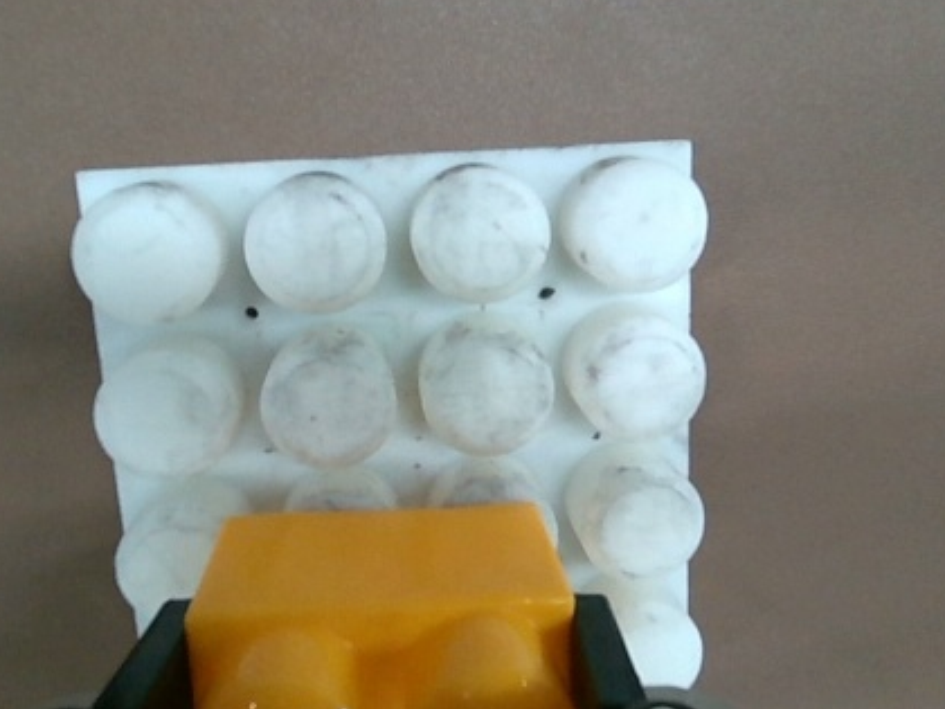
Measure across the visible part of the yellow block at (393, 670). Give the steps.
Physical size ~ 5.9 cm
Endpoints: (193, 678), (573, 663)
Apparent size = sqrt((573 - 193)**2 + (678 - 663)**2) = 380 px
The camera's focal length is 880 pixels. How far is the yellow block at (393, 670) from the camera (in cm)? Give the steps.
Distance from the camera = focal length * physical size / apparent size = 880 * 5.9 / 380 = 13.7 cm
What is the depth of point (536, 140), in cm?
18.6
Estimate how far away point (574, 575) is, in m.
0.188
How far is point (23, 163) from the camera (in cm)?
17.7
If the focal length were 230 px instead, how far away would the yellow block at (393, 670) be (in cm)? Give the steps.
Distance from the camera = focal length * physical size / apparent size = 230 * 5.9 / 380 = 3.6 cm
